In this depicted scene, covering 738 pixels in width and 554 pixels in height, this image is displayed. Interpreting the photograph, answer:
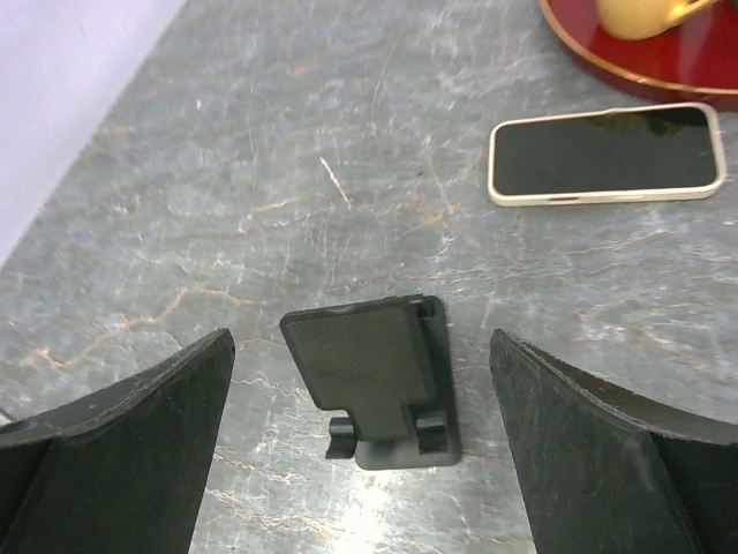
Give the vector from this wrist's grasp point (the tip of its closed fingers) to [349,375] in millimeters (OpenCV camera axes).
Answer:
(-7, 30, 86)

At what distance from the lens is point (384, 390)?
237 millimetres

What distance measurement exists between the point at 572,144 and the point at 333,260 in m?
0.204

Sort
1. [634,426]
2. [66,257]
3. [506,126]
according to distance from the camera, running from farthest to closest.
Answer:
[66,257] → [506,126] → [634,426]

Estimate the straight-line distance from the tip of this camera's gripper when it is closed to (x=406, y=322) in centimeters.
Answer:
6.5

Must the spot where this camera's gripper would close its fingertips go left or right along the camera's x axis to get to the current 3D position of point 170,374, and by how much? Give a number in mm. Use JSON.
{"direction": "left", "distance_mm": 44}

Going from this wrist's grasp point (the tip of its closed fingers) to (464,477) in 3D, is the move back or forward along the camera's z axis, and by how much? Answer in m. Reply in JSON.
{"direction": "forward", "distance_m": 0.131}

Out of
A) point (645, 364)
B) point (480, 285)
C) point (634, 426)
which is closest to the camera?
point (634, 426)

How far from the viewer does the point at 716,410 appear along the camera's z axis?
0.253m

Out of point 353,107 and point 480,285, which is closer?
point 480,285

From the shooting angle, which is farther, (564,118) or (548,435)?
(564,118)

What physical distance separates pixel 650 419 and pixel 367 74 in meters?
0.443

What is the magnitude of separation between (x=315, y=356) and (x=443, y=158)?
226 millimetres

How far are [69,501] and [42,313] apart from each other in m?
0.495

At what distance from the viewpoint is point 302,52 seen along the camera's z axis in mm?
500

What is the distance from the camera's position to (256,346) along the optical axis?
0.366 metres

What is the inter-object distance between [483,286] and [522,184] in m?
0.083

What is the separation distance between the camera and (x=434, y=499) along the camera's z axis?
11.04 inches

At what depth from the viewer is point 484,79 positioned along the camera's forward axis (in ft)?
1.319

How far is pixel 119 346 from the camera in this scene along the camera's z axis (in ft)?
1.356

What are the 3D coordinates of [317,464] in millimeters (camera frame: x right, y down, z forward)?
(-34, 129, 312)

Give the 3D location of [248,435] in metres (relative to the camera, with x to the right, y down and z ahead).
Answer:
(-0.089, 0.118, 0.337)

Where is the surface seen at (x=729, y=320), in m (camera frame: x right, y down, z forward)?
(0.218, 0.025, 0.268)

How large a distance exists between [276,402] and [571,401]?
0.282 m

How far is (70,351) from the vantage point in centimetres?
43.1

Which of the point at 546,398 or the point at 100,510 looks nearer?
the point at 100,510

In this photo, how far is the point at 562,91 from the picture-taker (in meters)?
0.371
